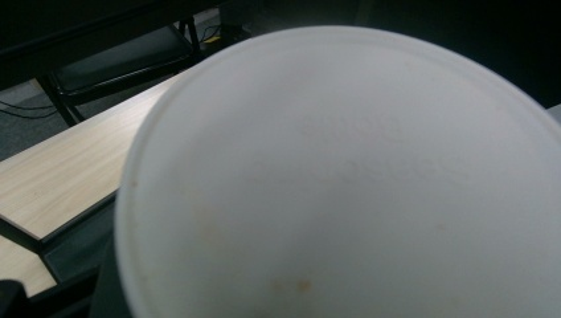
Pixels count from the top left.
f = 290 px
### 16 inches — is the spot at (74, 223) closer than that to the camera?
Yes.

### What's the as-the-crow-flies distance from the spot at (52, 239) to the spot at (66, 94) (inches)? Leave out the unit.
26.9

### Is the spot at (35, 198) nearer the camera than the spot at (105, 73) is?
Yes.

